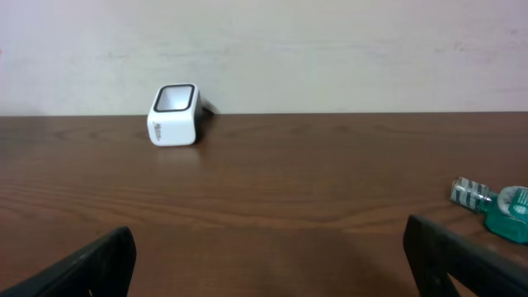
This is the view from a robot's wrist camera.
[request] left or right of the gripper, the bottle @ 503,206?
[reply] Right, that's it.
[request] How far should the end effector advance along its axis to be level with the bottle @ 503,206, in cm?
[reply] 16.3 cm forward.
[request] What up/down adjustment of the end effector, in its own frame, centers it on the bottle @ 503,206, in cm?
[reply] Move the gripper 10.5 cm down.
